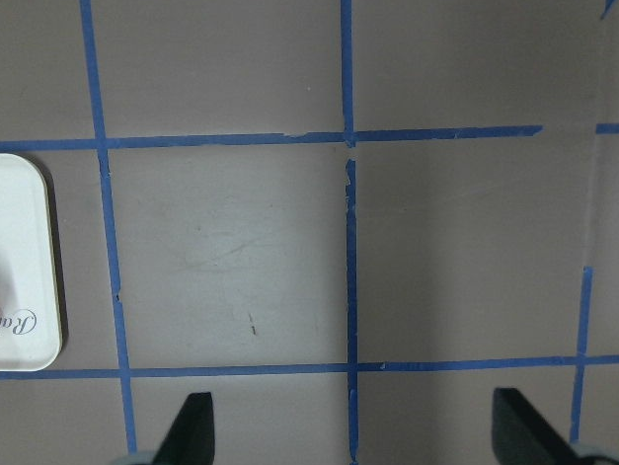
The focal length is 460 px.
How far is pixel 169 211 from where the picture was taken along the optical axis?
45.8cm

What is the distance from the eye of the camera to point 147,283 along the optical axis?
47.1cm

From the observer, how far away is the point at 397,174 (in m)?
0.448

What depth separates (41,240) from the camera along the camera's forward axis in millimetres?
461

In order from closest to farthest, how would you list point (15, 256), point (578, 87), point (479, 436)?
point (578, 87) < point (15, 256) < point (479, 436)

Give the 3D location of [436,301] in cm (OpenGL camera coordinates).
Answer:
(13.1, -7.1, -47.1)

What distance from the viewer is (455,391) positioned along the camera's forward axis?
1.600ft

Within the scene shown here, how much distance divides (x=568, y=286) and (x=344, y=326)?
9.19 inches

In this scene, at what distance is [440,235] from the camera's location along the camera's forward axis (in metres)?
0.458

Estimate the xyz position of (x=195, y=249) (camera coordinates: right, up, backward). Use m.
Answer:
(-0.115, -0.017, -0.464)

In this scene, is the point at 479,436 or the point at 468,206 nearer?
the point at 468,206

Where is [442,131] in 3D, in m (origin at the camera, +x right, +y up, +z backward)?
(0.129, 0.097, -0.441)

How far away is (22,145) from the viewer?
1.469 ft

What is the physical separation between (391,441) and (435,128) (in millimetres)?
336

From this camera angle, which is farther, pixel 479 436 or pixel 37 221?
pixel 479 436

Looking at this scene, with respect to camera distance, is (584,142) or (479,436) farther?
(479,436)

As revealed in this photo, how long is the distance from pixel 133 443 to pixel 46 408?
0.101 m

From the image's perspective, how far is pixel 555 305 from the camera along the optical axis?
470mm

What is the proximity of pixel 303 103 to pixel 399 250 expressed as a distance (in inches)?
6.80

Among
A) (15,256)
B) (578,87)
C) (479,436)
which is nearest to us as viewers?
(578,87)

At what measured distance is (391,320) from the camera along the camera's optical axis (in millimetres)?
475

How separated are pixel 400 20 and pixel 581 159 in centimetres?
22.2

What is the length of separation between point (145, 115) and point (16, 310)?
24.4cm
